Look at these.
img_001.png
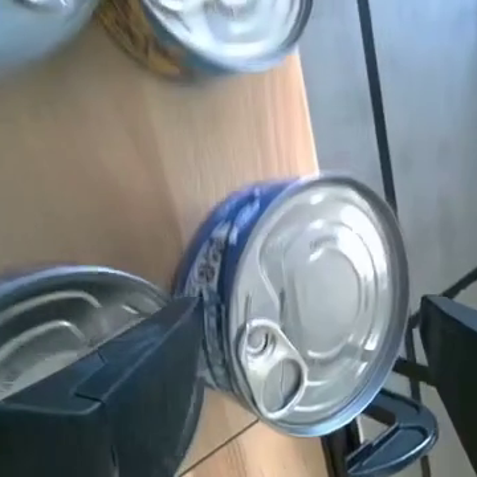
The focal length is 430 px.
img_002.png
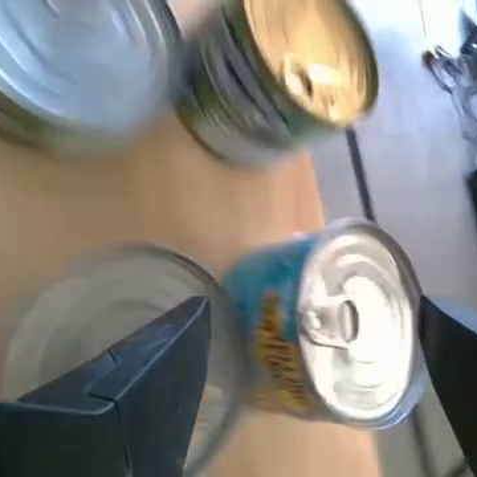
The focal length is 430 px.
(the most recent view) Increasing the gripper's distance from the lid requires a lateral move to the left.
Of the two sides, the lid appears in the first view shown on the left.
